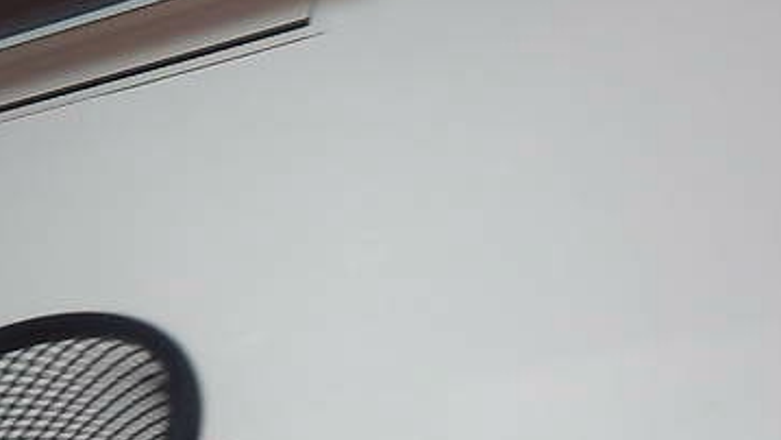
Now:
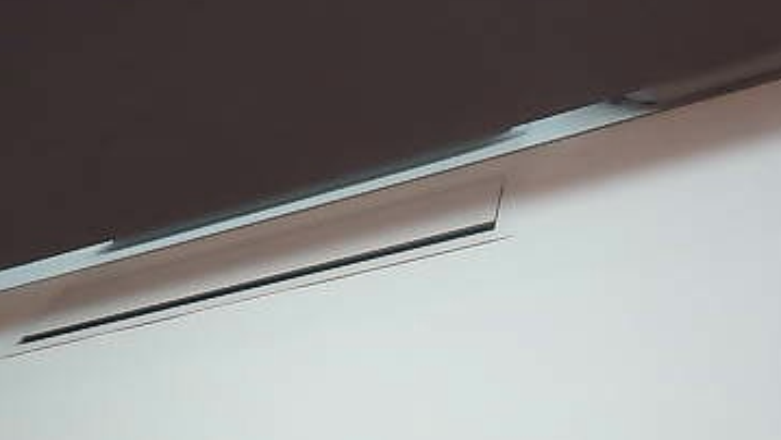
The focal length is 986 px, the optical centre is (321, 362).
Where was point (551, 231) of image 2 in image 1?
[366, 25]
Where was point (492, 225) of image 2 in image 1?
[306, 22]
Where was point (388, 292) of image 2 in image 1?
[198, 94]
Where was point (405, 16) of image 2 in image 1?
out of view
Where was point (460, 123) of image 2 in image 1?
out of view
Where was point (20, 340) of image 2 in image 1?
out of view
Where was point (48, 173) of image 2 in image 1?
out of view
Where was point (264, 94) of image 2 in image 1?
out of view
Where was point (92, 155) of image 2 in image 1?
out of view
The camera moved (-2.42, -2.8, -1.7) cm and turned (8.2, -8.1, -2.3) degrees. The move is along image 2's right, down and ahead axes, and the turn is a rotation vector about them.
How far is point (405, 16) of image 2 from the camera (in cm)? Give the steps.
Same point in image 1: out of view, so can't triangulate
Depth ≈ 69.1 cm
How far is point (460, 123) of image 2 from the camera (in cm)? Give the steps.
Same point in image 1: out of view, so can't triangulate
Depth ≈ 73.3 cm
